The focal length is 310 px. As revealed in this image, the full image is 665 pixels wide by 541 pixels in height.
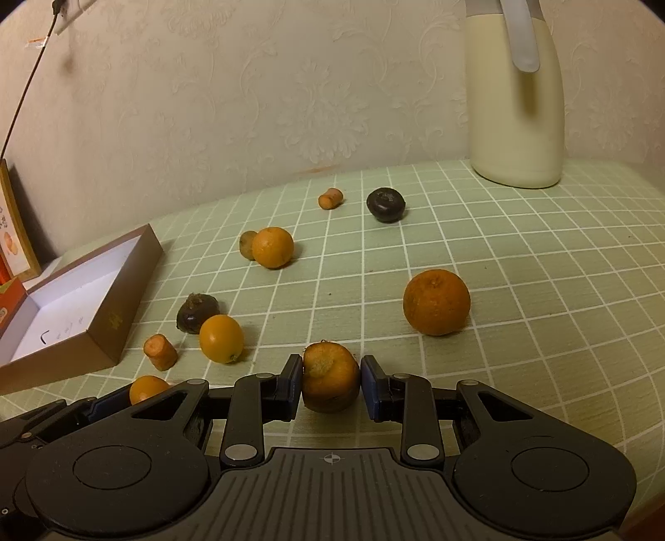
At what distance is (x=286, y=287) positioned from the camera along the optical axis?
0.872ft

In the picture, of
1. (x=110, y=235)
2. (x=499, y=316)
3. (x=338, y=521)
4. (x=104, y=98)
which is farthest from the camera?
(x=110, y=235)

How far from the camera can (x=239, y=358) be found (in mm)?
214

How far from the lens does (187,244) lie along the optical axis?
38.8 cm

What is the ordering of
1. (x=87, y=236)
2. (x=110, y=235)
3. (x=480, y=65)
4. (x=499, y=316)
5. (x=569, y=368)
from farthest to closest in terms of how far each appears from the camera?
(x=87, y=236) → (x=110, y=235) → (x=480, y=65) → (x=499, y=316) → (x=569, y=368)

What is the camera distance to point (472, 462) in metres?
0.051

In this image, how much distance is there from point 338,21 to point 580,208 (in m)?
0.396

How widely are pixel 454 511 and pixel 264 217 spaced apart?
1.266 ft

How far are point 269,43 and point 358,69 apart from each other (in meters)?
0.137

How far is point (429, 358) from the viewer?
18.0cm

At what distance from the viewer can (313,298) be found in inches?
9.76

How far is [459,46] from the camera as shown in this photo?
1.040ft

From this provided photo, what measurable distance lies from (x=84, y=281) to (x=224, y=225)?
0.866ft

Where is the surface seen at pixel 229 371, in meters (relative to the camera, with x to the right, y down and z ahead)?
(-0.073, 0.059, 0.207)

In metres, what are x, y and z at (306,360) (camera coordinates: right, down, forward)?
(-0.011, 0.032, 0.134)

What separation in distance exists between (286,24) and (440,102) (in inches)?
9.91

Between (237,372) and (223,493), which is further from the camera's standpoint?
(237,372)

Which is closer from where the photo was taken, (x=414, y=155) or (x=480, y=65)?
(x=480, y=65)

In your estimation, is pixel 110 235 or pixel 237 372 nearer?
pixel 237 372

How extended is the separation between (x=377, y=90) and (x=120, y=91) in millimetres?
442

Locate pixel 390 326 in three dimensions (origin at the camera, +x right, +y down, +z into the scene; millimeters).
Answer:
(39, 27, 208)

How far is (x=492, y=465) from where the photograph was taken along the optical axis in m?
0.049

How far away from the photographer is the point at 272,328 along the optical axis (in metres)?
0.231
